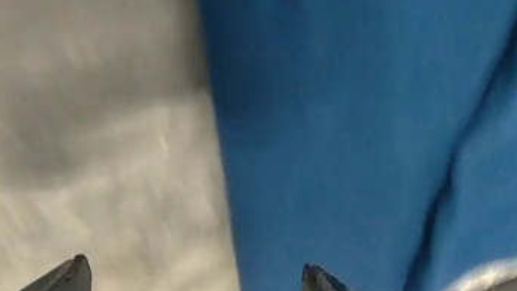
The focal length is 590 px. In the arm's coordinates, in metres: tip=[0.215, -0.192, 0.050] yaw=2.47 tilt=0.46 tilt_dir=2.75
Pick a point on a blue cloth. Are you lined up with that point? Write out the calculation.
Blue cloth: at (439, 20)
Where the gripper would land: (137, 176)
Offset right in the image ≈ 0.096 m
Offset up in the image ≈ 0.035 m
Image right, in the arm's axes = (cos(yaw), sin(yaw)) = (cos(2.47), sin(2.47)) = (-0.783, 0.622)
Image up, in the arm's axes = (-sin(yaw), cos(yaw)) = (-0.622, -0.783)
Move = offset right × image right + offset up × image up = 0.096 × (-0.783, 0.622) + 0.035 × (-0.622, -0.783) = (-0.097, 0.032) m
Target = tip + move = (0.215, -0.192) + (-0.097, 0.032) = (0.118, -0.160) m
Length of the move = √((-0.097)² + 0.032²) = 0.102 m
Lined up (within 0.02 m)? 0.102 ≥ 0.02, so no
